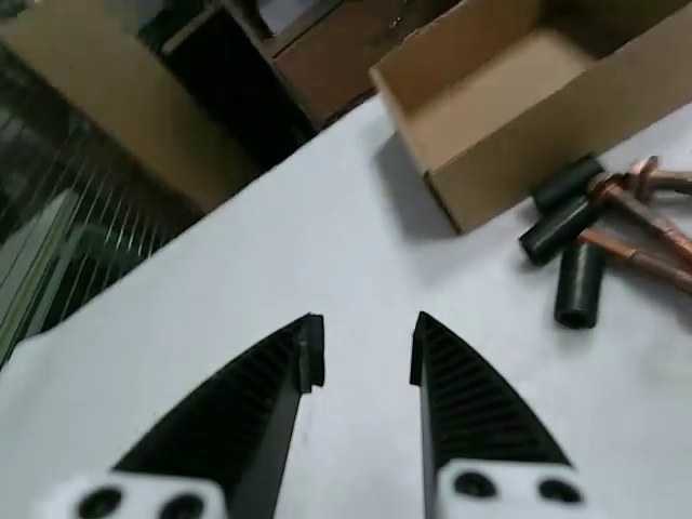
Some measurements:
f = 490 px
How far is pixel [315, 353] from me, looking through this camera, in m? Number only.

0.125

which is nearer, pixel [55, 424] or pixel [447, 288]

pixel [447, 288]

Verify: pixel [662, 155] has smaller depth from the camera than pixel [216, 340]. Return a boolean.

true

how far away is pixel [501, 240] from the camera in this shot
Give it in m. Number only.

0.260

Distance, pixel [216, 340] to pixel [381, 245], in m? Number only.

0.136

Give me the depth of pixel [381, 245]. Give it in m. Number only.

0.310

